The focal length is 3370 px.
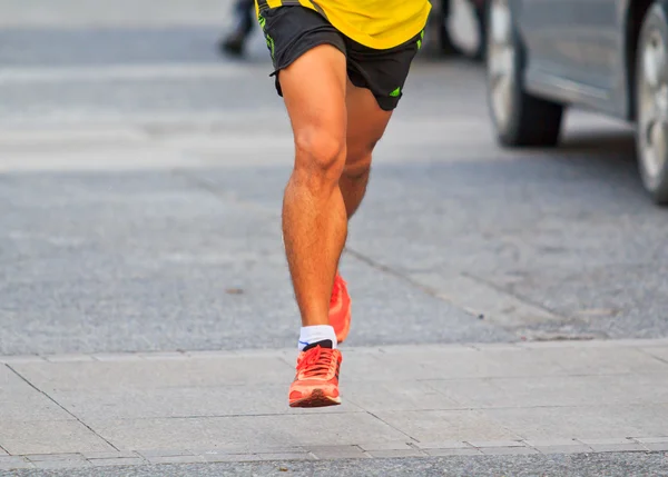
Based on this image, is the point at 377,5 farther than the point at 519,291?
No

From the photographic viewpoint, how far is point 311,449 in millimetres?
8375

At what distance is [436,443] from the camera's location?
8508mm

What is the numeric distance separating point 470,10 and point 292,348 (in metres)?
26.1

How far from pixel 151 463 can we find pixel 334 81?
1.38 m

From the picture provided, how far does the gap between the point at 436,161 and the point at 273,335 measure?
9274mm

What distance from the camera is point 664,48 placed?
15867 millimetres

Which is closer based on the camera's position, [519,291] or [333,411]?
[333,411]

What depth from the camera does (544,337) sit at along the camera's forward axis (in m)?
11.1

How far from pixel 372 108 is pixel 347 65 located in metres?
0.31

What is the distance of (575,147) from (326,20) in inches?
504

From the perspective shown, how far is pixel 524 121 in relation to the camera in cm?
2139

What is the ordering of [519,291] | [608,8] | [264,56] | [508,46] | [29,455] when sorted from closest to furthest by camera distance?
1. [29,455]
2. [519,291]
3. [608,8]
4. [508,46]
5. [264,56]

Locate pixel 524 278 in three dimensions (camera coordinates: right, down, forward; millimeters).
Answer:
(754, 158, 13289)

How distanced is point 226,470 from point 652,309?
432 centimetres

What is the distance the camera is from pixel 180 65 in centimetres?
3384

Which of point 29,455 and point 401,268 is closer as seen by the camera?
point 29,455

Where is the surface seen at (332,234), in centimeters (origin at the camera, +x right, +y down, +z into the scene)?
(0, -1, 898)

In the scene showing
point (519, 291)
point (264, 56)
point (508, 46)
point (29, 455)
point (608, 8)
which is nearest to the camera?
point (29, 455)

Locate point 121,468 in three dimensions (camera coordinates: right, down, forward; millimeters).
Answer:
(-505, 548, 8008)

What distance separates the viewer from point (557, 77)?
19203mm

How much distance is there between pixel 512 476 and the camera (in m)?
7.91

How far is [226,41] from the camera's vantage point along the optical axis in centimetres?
3591
